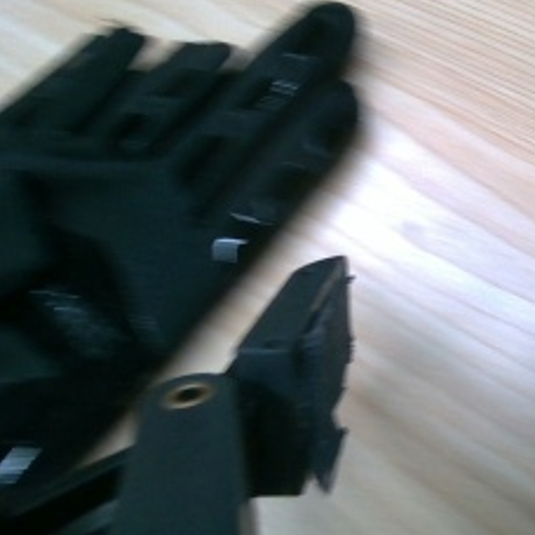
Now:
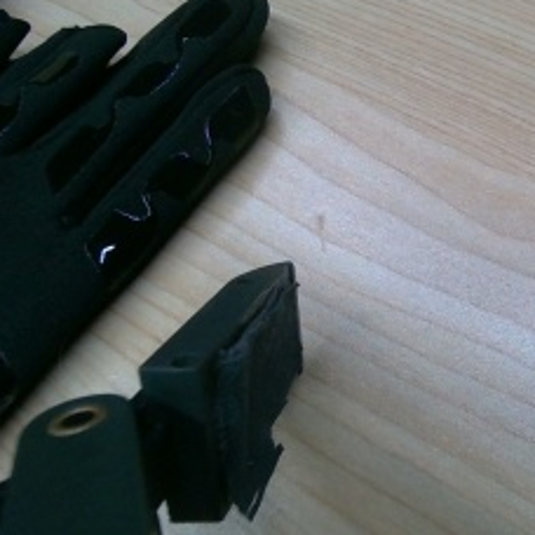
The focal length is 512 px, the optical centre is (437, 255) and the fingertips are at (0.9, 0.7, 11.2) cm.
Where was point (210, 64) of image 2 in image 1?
[312, 79]
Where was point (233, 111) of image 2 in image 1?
[329, 123]
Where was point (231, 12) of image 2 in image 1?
[328, 31]
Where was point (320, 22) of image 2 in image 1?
[411, 41]
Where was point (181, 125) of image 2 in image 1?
[287, 136]
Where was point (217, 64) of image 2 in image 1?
[317, 79]
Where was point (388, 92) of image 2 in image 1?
[472, 110]
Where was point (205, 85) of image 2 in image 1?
[306, 99]
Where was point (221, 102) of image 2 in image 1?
[319, 114]
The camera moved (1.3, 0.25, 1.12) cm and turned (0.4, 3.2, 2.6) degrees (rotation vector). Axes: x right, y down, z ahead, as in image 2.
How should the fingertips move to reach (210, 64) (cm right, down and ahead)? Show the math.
Same point in image 1: (312, 79)
Lens distortion: small
Corrected for the turn = (312, 79) rotated by (-0.4, -3.2, -2.6) degrees = (274, 87)
Shift in x = 274 - 210 = 64 px
Pixels from centre = 274 - 437 = -163 px
Depth = (focal length · move right - pixels from centre · move ahead) / shift = (512 · 1.3 - (-163) · 1.12) / 64 = (665.6 - (-182.56)) / 64 = 848.16 / 64 = 13.3 cm
Right of the camera = (x - centre x) · depth / focal length = (210 - 437) · 13.3 / 512 = -5.9 cm
Down from the camera = (y - centre y) · depth / focal length = (64 - 255) · 13.3 / 512 = -5.0 cm
From the fingertips = (right, down, depth) - fingertips = (-5.9, -5.0, 13.3) - (0.9, 0.7, 11.2) = (-6.8, -5.7, 2.1) cm
Would the fingertips close on that exact spot? no
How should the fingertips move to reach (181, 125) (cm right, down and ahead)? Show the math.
Same point in image 1: (287, 136)
Lens distortion: small
Corrected for the turn = (287, 136) rotated by (-0.4, -3.2, -2.6) degrees = (250, 145)
Shift in x = 250 - 181 = 69 px
Pixels from centre = 250 - 437 = -187 px
Depth = (focal length · move right - pixels from centre · move ahead) / shift = (512 · 1.3 - (-187) · 1.12) / 69 = (665.6 - (-209.44)) / 69 = 875.04 / 69 = 12.7 cm
Right of the camera = (x - centre x) · depth / focal length = (181 - 437) · 12.7 / 512 = -6.3 cm
Down from the camera = (y - centre y) · depth / focal length = (125 - 255) · 12.7 / 512 = -3.2 cm
From the fingertips = (right, down, depth) - fingertips = (-6.3, -3.2, 12.7) - (0.9, 0.7, 11.2) = (-7.2, -3.9, 1.5) cm
Would the fingertips close on that exact spot? no
